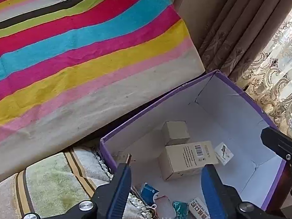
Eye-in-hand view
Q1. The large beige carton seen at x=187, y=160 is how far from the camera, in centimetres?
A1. The large beige carton seen at x=187, y=160 sits about 33.9 centimetres away.

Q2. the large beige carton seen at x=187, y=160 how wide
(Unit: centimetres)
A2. Maybe 5.5 centimetres.

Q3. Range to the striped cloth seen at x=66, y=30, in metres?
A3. I'd estimate 0.347 metres.

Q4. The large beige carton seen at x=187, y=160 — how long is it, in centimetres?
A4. 10.6 centimetres.

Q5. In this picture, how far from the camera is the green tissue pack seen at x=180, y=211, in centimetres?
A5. Estimated at 30.3 centimetres.

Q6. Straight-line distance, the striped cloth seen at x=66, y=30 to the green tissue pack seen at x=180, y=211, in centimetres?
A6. Around 41.2 centimetres, point to point.

